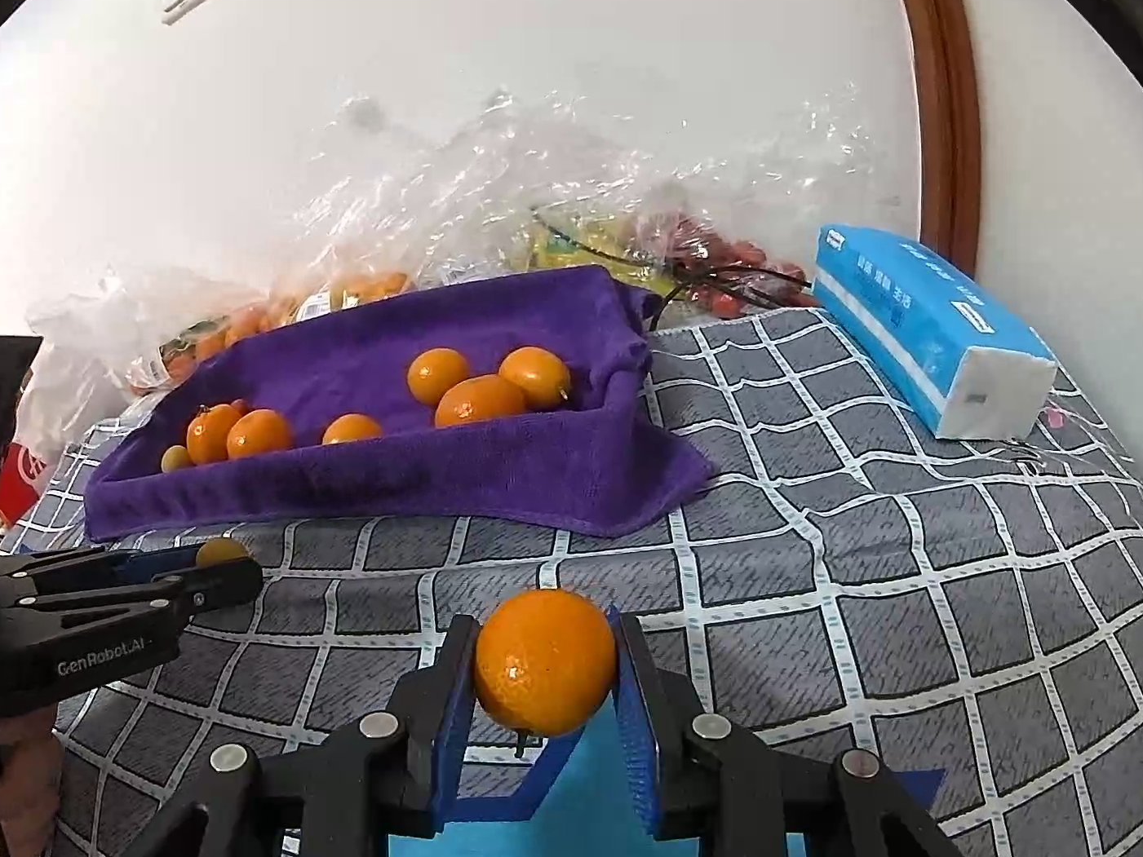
Exceeds 6 cm in width: the orange seen at [546, 653]? Answer yes or no.
Answer:
No.
Give me the direct distance from the blue tissue pack seen at [959, 337] to the purple towel seen at [596, 469]. A rough figure will do.
Answer:
Approx. 18 cm.
I want to know how far the purple towel seen at [596, 469] is from the camera. A rough figure will do.
Answer:
Approx. 18 cm.
